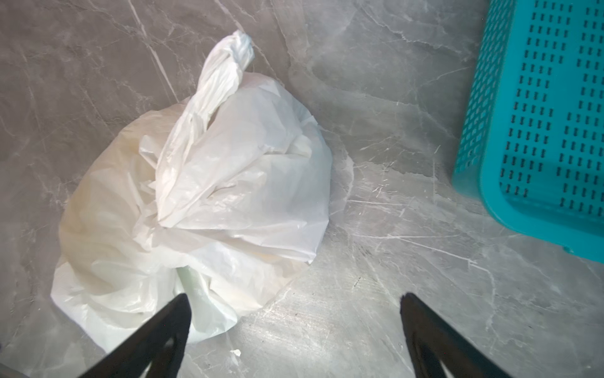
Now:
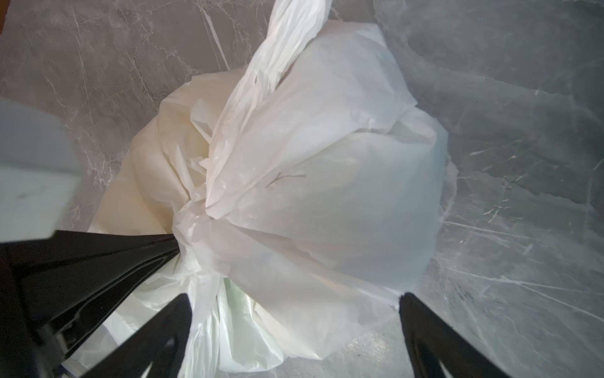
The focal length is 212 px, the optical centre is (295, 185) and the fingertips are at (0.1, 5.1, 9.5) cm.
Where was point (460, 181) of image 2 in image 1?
[355, 169]
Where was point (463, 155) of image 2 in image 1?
[356, 150]
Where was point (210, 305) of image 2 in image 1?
[169, 294]
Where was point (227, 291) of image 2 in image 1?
[182, 280]
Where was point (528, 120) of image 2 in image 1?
[393, 122]
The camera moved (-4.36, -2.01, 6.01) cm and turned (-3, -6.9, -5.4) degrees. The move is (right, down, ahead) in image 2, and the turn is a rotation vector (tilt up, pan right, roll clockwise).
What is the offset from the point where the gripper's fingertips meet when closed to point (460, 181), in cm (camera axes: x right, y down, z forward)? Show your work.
In image 1: (355, 169)
Lens distortion: small
Corrected for the turn = (355, 169) rotated by (3, 6.9, 5.4) degrees = (386, 164)
Parallax in x = 386 - 460 = -74 px
Pixels from centre = 386 - 295 = 91 px
Depth = (focal length * move right - pixels from centre * move ahead) / parallax = (212 * (-4.36) - 91 * 6.01) / (-74) = (-924.32 - 546.91) / (-74) = -1471.23 / (-74) = 19.9 cm
Right of the camera = (x - centre x) * depth / focal length = (460 - 295) * 19.9 / 212 = 15.5 cm
Down from the camera = (y - centre y) * depth / focal length = (181 - 185) * 19.9 / 212 = -0.4 cm
Offset = (right, down, depth) - fingertips = (15.5, -0.4, 19.9) - (0.1, 5.1, 9.5) = (15.4, -5.5, 10.4) cm
Between the fingers? no
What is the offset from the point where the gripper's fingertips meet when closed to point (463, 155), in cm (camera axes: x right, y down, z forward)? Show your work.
In image 1: (356, 150)
Lens distortion: small
Corrected for the turn = (356, 150) rotated by (3, 6.9, 5.4) degrees = (389, 144)
Parallax in x = 389 - 463 = -74 px
Pixels from centre = 389 - 295 = 94 px
Depth = (focal length * move right - pixels from centre * move ahead) / parallax = (212 * (-4.36) - 94 * 6.01) / (-74) = (-924.32 - 564.94) / (-74) = -1489.26 / (-74) = 20.1 cm
Right of the camera: about 16.0 cm
Down from the camera: about -2.7 cm
Offset = (right, down, depth) - fingertips = (16.0, -2.7, 20.1) - (0.1, 5.1, 9.5) = (15.9, -7.8, 10.6) cm
Between the fingers? no
